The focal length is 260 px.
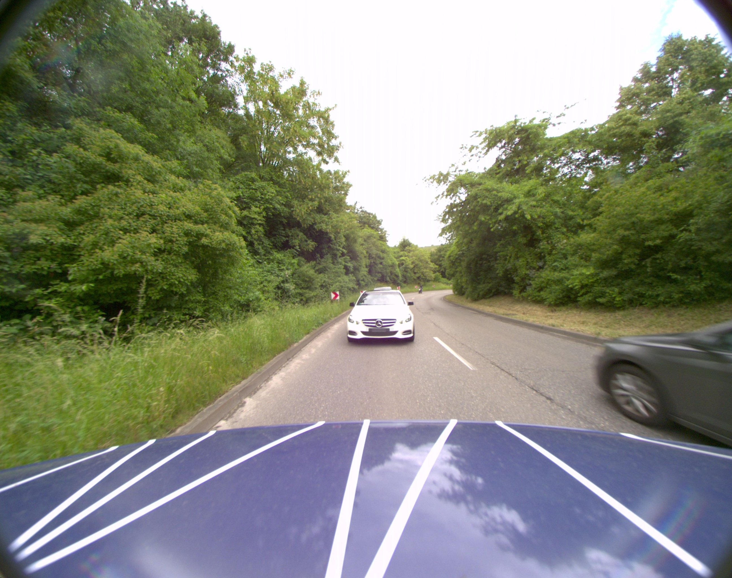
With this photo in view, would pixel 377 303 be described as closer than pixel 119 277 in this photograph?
No

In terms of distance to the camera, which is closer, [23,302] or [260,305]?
[23,302]

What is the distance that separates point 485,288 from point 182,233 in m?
18.6

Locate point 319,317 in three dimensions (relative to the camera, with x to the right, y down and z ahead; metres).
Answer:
(-1.92, 1.01, 10.35)

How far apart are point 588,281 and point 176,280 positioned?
1219 centimetres

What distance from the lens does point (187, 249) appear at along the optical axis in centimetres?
543

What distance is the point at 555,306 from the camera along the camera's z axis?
1055 cm

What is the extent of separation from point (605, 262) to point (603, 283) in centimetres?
80

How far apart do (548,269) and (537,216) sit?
8.19 ft

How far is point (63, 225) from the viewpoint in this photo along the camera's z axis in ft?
13.7

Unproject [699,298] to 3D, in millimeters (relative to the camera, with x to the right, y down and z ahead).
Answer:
(7970, 152, 6160)

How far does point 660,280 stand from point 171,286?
13.0 metres

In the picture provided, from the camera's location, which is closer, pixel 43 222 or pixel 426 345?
pixel 43 222

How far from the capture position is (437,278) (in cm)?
7034

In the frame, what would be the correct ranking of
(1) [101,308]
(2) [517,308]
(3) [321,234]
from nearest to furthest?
(1) [101,308], (2) [517,308], (3) [321,234]

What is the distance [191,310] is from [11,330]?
2601 mm

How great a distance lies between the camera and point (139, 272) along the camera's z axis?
431 cm

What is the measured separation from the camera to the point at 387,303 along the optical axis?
10.2 meters

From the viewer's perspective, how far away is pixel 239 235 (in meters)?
11.0

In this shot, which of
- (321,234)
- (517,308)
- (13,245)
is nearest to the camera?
(13,245)

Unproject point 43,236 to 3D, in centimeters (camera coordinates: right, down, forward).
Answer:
(-489, -83, 388)

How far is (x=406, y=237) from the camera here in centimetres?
6612

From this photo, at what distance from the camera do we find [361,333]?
6.87 m
